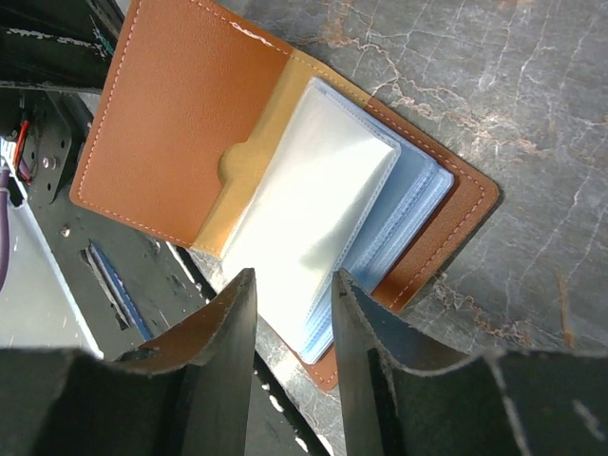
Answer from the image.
Q1. The card holder seen at (173, 123) — depth, in m? No need to be exact.
A1. about 0.16 m

Q2. Give me the direct distance from the card holder seen at (173, 123) to the spot at pixel (37, 81). Use m. No need to be exact.
A2. about 0.06 m

Q3. how about the spot at pixel (434, 202), is it farther than 0.06 m from the camera
(yes/no)
A3. yes

Q4. Give me the depth of the spot at pixel (261, 65). Use m. No need to be exact.
A4. about 0.16 m

Q5. Pick the nearer of the spot at pixel (60, 107) and the spot at pixel (312, 118).
A5. the spot at pixel (312, 118)

Q6. Calculate the distance from the spot at pixel (434, 202) to the spot at pixel (378, 117). Use m. No need to be exact.
A6. about 0.04 m

Q7. Depth reading at the spot at pixel (284, 141), in m? No need to be exact.
A7. about 0.17 m

